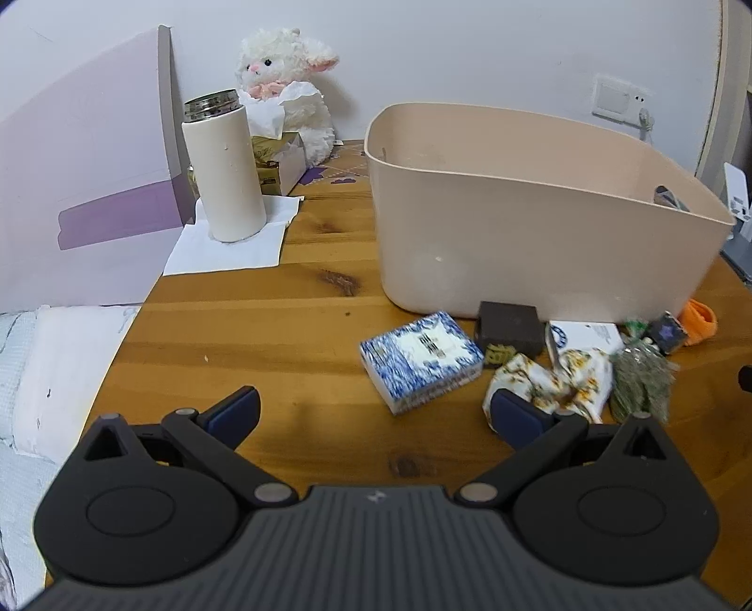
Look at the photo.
### Leaving out the nearer of the plush lamb and the white card located at (585, 334) to the camera, is the plush lamb the one left?
yes

### Should I tell a person facing the camera to turn to their left from the white flask to find the white card located at (585, 334)?
yes

### If the picture were rotated 90 degrees to the right, would the dark cube located at (507, 329) sit above or below the white flask?
below

### A hand sweeping in sideways from the right side of the frame would come level with which one first, the plush lamb or the white card located at (585, 334)?
the white card

### If the arm drove the camera straight at either of the white card located at (585, 334) or the plush lamb at the same speed, which would leave more time to stop before impact?
the plush lamb

